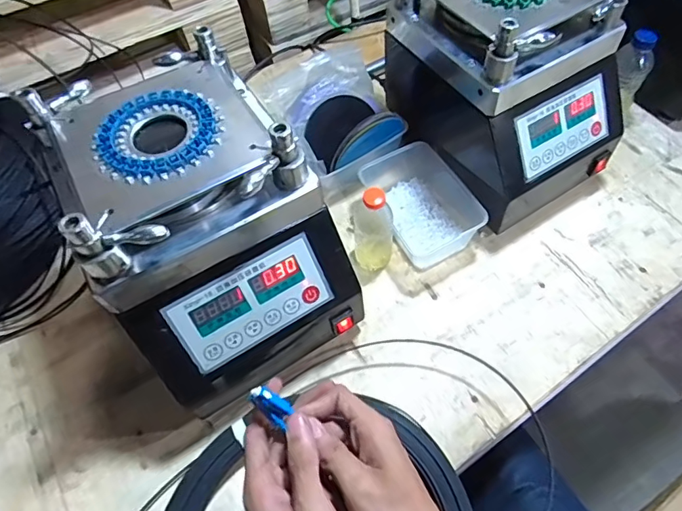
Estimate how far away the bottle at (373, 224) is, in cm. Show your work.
Edges: (373, 186), (373, 272)
Physical size ~ 11.2 cm
Size in the image = 272 - 186 = 86 px
Focal length ~ 480 px
Depth = focal length * physical size / size in the image = 480 * 11.2 / 86 = 62.5 cm
